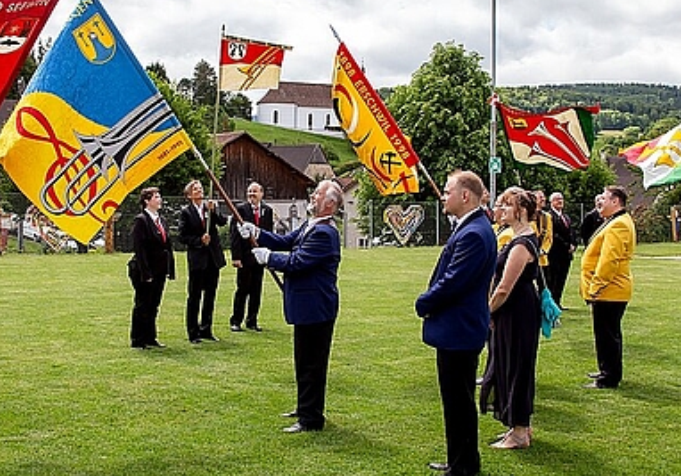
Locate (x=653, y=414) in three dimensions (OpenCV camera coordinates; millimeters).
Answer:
(2883, 1621, 9224)

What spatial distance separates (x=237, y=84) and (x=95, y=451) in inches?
498

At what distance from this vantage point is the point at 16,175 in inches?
316

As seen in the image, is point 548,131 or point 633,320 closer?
point 633,320

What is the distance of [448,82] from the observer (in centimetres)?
4924

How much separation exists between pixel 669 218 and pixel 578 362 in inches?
1444

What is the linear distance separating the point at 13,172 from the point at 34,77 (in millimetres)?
1017

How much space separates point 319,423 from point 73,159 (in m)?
3.10

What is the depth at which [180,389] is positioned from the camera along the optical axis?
9.86 meters

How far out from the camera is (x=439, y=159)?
4798cm

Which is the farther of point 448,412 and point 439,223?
point 439,223

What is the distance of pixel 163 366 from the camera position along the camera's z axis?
11.1 m

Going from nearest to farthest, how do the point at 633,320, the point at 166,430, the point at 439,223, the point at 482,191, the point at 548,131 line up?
the point at 482,191 < the point at 166,430 < the point at 633,320 < the point at 548,131 < the point at 439,223

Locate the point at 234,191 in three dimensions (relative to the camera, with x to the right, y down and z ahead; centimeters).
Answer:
(-645, -282, 5850)

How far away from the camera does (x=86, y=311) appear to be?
52.3ft

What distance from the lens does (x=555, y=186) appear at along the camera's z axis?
4864 centimetres

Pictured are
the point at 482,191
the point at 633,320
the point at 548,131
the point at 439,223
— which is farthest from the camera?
the point at 439,223

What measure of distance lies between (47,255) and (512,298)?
2455 centimetres

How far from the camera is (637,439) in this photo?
27.2ft

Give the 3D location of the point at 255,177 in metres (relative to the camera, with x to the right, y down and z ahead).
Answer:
(-5.33, -3.82, 60.59)

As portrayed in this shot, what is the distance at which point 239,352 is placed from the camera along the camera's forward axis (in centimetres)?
1227

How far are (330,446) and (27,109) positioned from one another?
3.79 meters

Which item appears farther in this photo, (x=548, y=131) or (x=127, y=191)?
(x=548, y=131)
